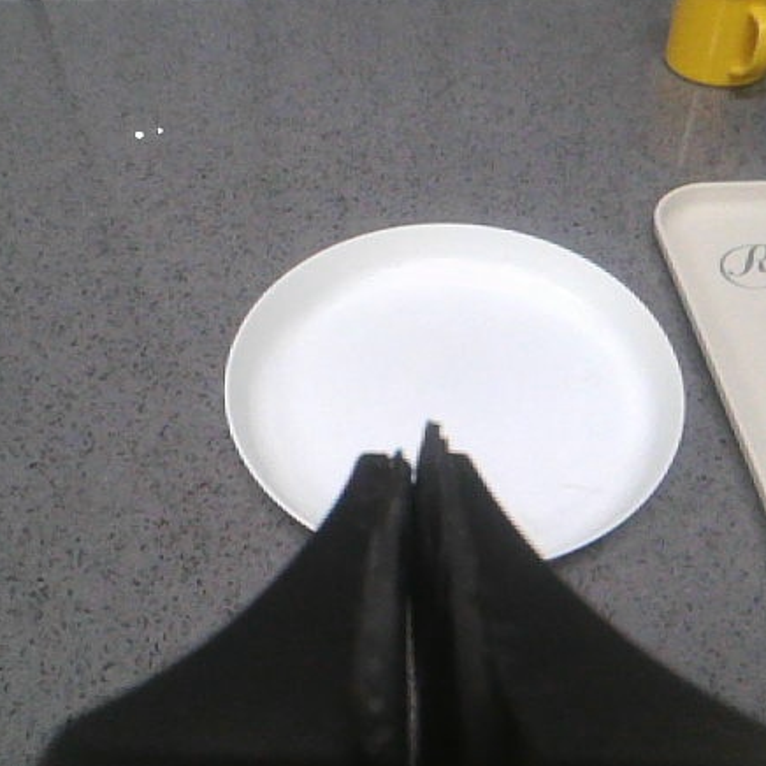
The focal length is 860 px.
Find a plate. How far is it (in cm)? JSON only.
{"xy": [484, 331], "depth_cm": 39.6}
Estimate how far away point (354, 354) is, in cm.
38.3
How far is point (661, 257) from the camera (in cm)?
43.5
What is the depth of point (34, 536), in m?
0.32
